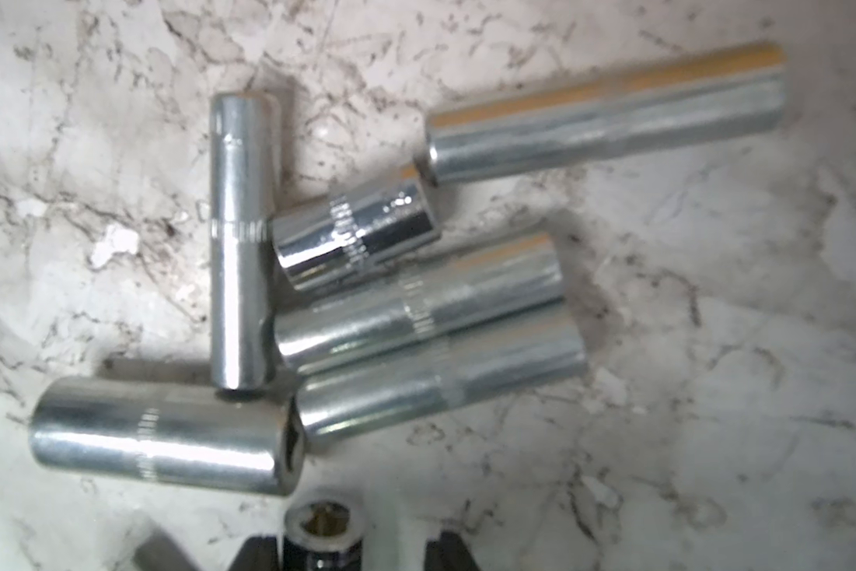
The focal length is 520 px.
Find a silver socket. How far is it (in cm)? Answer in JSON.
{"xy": [502, 278], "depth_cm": 8.2}
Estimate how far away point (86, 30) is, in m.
0.101
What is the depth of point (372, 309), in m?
0.087
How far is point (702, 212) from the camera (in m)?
0.084
